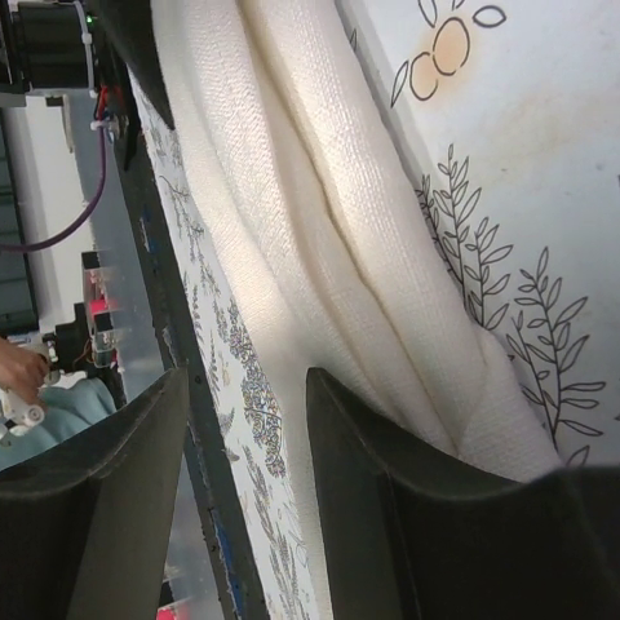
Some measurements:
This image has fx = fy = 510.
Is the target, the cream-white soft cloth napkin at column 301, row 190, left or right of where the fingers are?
For alignment with the cream-white soft cloth napkin, the direction of travel is right.
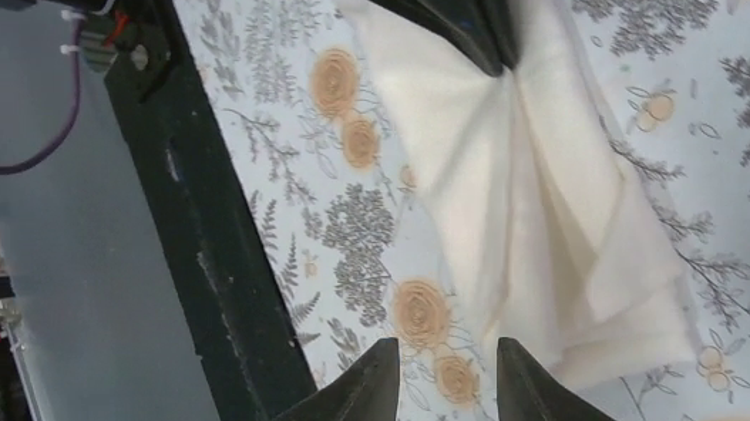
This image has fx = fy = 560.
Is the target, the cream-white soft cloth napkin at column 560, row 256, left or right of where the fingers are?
For alignment with the cream-white soft cloth napkin, the direction of travel is right.
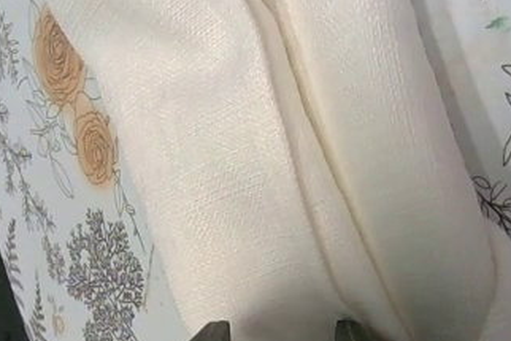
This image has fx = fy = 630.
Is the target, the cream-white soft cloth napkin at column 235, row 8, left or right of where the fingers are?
For alignment with the cream-white soft cloth napkin, the direction of travel is left.
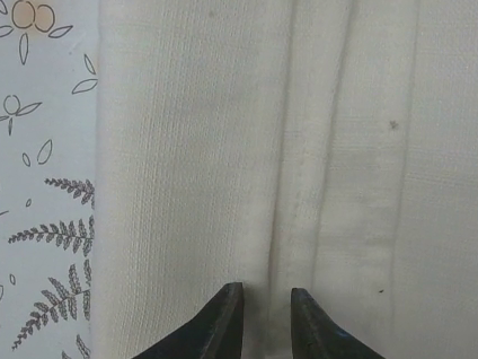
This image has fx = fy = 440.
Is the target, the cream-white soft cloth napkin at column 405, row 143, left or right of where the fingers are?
For alignment with the cream-white soft cloth napkin at column 405, row 143, the direction of travel is right.
